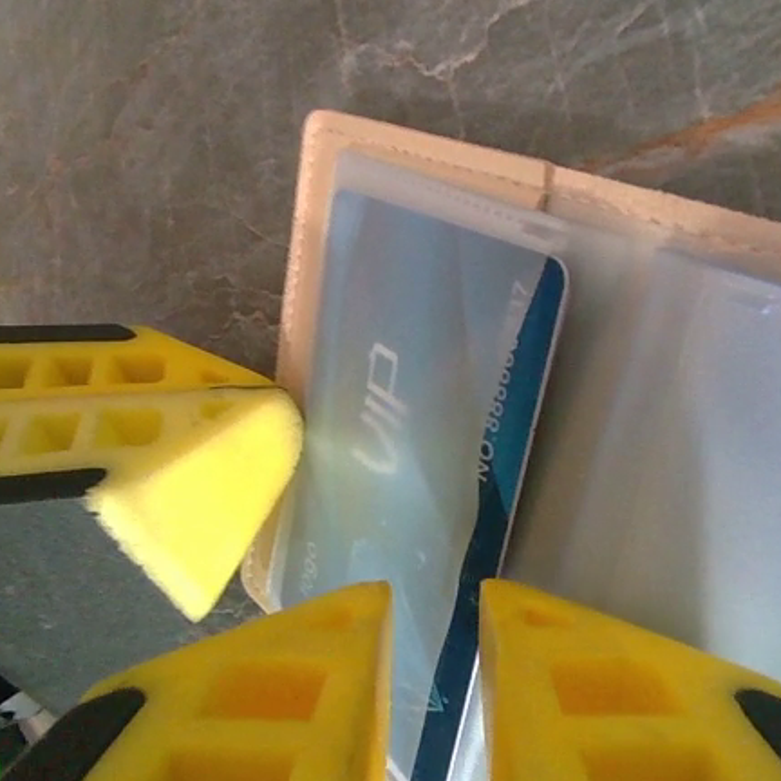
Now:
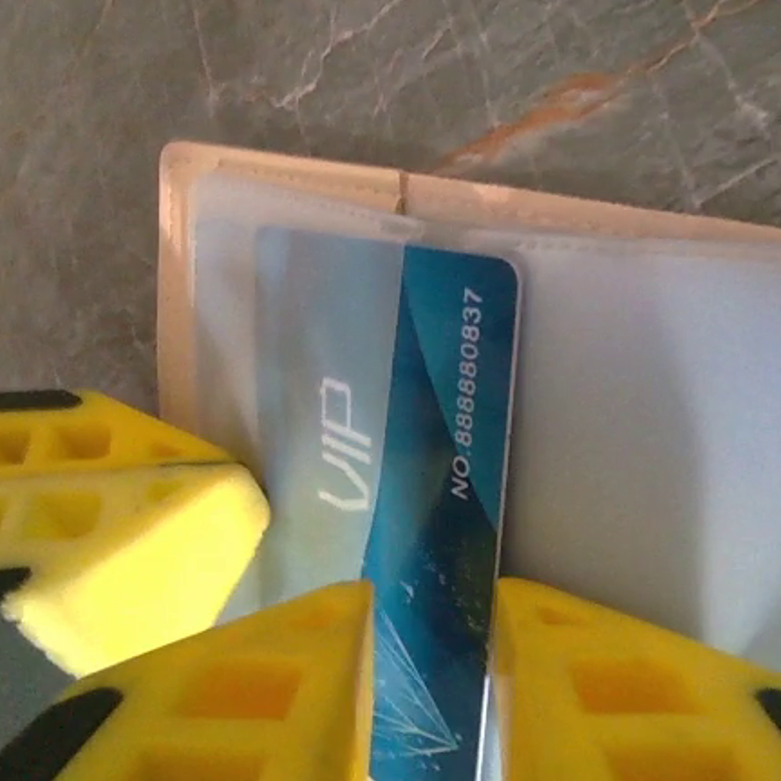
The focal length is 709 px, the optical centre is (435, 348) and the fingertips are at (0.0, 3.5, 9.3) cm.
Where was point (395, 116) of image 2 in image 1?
[574, 97]
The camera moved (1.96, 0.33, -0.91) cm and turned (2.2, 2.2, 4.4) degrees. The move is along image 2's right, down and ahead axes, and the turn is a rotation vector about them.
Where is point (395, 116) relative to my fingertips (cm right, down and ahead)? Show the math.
Same point in image 1: (574, 97)
Lens distortion: small
Corrected for the turn = (574, 97) rotated by (-2.2, -2.2, -4.4) degrees = (526, 120)
Disparity in x = 526 - 395 = 131 px
Pixels from centre = 526 - 435 = 91 px
Depth = (focal length * move right - pixels from centre * move ahead) / disparity = (709 * 1.96 - 91 * (-0.91)) / 131 = (1389.64 - (-82.81)) / 131 = 1472.45 / 131 = 11.2 cm
Right of the camera = (x - centre x) * depth / focal length = (395 - 435) * 11.2 / 709 = -0.6 cm
Down from the camera = (y - centre y) * depth / focal length = (116 - 348) * 11.2 / 709 = -3.7 cm
From the fingertips = (right, down, depth) - fingertips = (-0.6, -3.7, 11.2) - (0.0, 3.5, 9.3) = (-0.6, -7.2, 1.9) cm
Between the fingers? no
